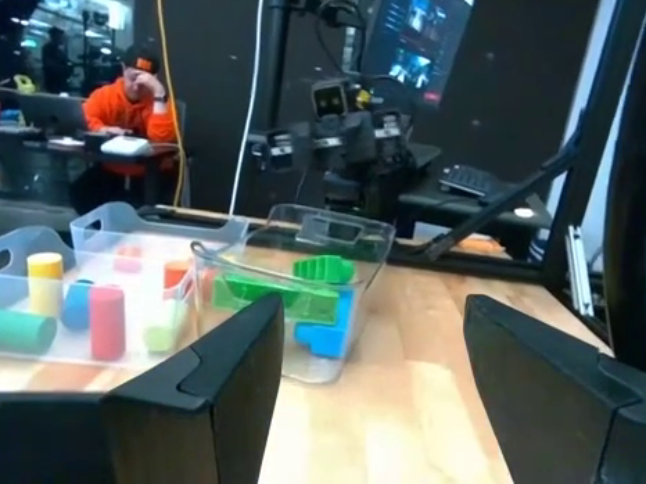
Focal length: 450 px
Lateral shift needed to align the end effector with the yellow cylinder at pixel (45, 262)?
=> left: 28.9 centimetres
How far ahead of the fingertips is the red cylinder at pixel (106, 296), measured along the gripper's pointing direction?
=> approximately 25.2 centimetres
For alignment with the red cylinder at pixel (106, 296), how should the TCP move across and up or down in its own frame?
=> left: 20.2 centimetres / down: 12.4 centimetres
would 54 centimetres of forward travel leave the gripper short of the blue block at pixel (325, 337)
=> no
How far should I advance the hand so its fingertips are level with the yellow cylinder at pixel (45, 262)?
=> approximately 31.0 centimetres
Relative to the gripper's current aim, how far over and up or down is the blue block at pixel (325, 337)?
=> left: 1.1 centimetres / down: 19.1 centimetres
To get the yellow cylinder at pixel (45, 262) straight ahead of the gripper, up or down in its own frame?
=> down
